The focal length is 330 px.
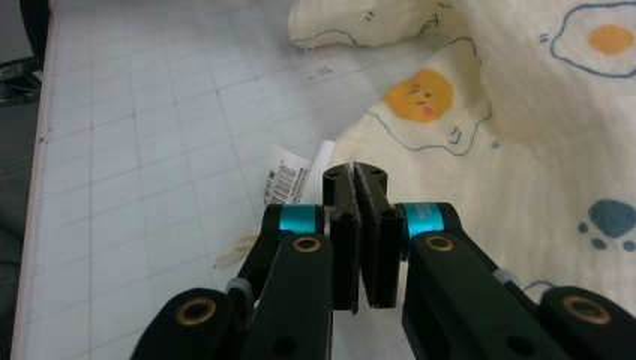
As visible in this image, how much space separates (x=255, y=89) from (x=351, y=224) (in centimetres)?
13.8

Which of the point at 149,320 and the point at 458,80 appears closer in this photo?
the point at 149,320

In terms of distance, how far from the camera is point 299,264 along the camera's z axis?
0.061 m

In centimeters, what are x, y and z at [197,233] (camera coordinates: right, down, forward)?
(-5.2, 2.3, 14.2)

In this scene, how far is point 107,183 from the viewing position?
0.159 metres

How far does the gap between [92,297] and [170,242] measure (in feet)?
0.115

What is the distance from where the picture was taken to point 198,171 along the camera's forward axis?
15.9cm

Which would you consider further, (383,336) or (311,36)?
(311,36)

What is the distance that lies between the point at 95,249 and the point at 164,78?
0.109 meters

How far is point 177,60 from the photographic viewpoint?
207 millimetres

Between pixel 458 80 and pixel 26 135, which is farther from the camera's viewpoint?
pixel 26 135

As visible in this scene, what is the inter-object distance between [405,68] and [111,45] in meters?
0.196

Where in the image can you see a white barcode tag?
[287,176]

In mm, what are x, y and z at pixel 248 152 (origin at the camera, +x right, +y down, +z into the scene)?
(-35, -14, 164)

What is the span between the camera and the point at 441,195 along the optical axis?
0.371ft

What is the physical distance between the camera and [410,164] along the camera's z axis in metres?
0.119

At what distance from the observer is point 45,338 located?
0.401 feet

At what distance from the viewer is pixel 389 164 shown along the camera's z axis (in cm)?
11.7
